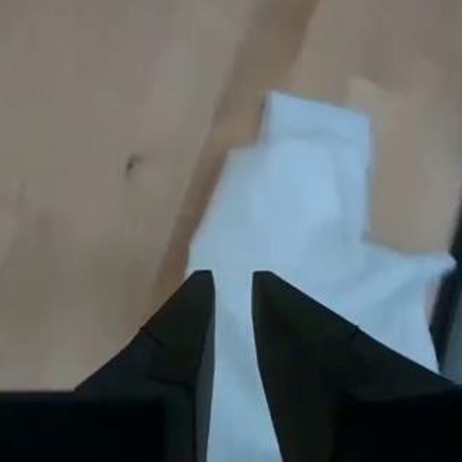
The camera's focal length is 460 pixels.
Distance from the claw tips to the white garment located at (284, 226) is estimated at 14.7 centimeters.
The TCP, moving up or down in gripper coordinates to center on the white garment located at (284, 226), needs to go 3.8 centimeters down.
